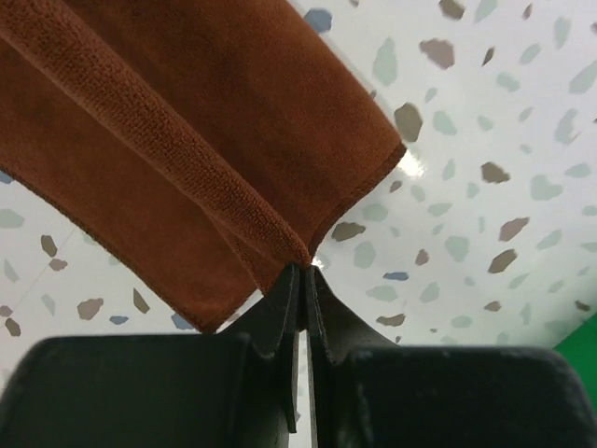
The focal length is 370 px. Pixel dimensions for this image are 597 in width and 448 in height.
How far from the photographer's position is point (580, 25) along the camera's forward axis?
18.9 centimetres

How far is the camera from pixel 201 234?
8.25 inches

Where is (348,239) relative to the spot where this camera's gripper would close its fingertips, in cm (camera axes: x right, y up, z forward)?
(2.7, 1.2, 7.6)

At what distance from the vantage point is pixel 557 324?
25.8 centimetres

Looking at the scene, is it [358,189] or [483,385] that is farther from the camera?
[358,189]

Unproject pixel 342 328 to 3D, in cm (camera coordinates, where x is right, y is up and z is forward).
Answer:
(0.8, -2.2, 8.3)

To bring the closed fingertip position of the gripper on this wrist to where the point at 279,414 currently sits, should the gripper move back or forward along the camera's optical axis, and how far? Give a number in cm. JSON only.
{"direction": "back", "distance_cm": 8.6}

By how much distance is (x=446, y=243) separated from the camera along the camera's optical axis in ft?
0.76

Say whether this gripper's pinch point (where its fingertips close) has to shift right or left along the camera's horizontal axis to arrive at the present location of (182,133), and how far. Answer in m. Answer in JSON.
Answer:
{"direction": "left", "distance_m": 0.043}

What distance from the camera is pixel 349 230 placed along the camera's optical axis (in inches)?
8.77

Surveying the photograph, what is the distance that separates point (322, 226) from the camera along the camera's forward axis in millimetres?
208

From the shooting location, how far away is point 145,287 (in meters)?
0.23

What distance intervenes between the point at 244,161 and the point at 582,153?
19.7 cm

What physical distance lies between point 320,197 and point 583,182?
162 mm

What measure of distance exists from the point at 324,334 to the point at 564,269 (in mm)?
235

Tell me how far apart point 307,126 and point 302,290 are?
0.319 ft

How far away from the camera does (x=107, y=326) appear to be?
237mm

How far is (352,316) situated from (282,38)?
143 mm

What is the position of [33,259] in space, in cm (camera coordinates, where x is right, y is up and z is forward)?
(-16.3, -1.7, 21.7)

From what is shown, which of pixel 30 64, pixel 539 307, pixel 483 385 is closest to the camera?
pixel 483 385

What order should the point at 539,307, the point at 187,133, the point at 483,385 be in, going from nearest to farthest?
the point at 483,385, the point at 187,133, the point at 539,307

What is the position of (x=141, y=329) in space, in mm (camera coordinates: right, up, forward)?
(-108, -66, 240)

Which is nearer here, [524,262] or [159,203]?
[159,203]

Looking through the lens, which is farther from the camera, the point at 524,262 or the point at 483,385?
the point at 524,262

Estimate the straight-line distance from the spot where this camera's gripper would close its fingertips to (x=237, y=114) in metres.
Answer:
0.09

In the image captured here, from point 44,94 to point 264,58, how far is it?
11.1cm

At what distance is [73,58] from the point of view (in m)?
0.12
